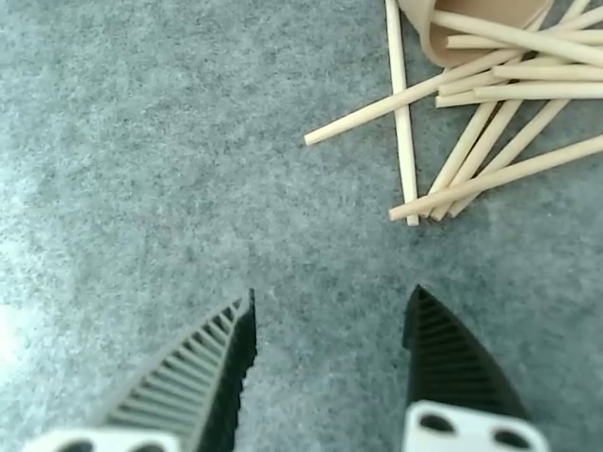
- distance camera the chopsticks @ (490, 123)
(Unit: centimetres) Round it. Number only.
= 15
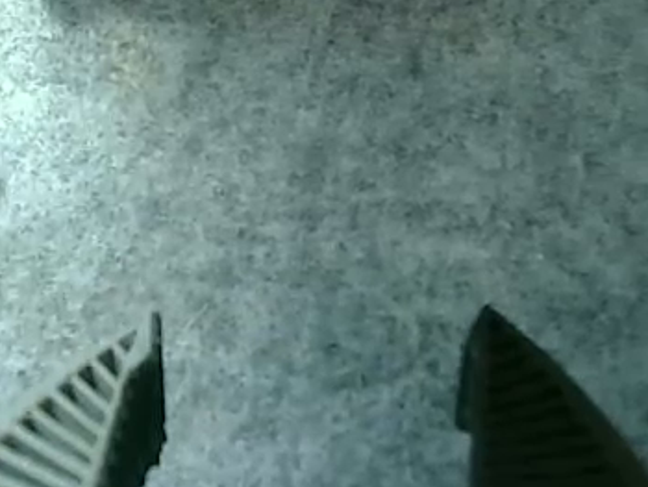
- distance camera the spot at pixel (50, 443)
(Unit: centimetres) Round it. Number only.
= 10
